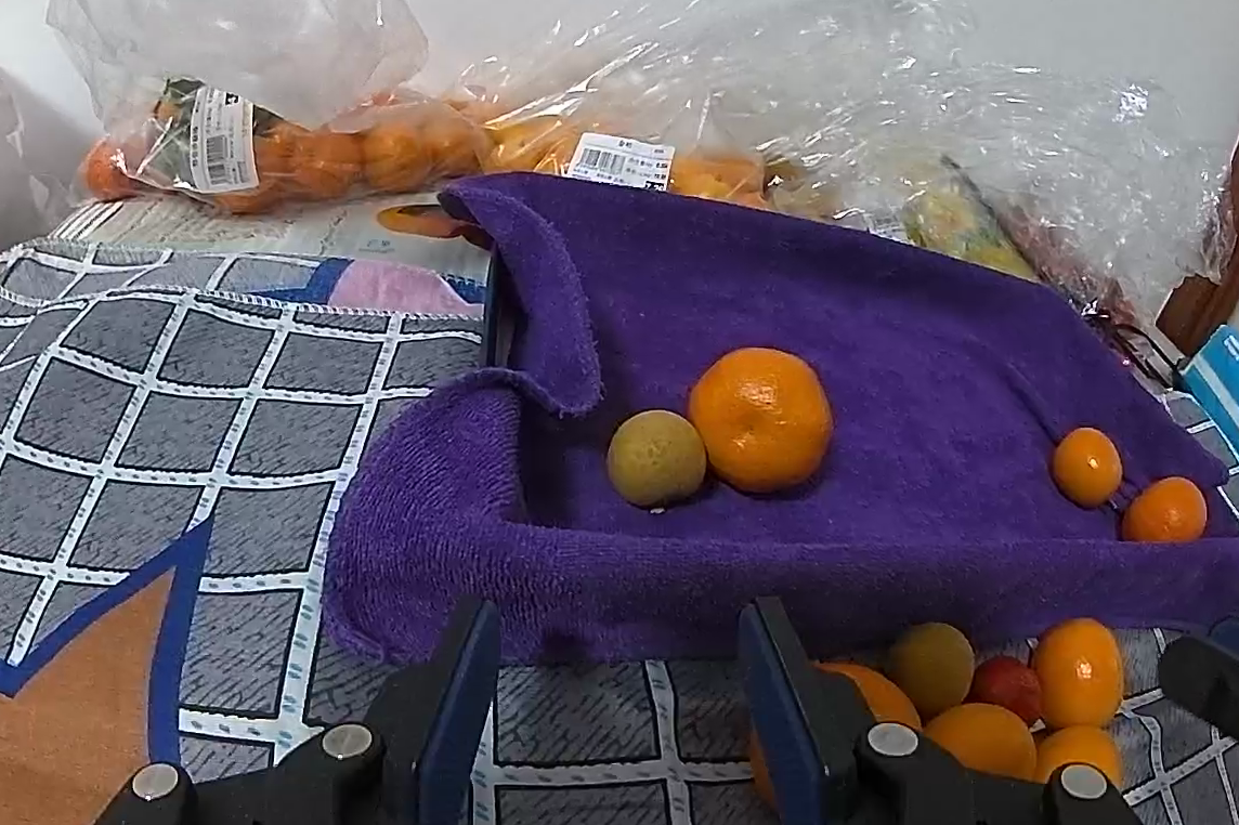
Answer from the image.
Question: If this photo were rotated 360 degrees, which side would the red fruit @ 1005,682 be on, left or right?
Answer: right

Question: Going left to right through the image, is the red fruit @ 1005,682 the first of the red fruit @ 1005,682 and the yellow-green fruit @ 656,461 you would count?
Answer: no

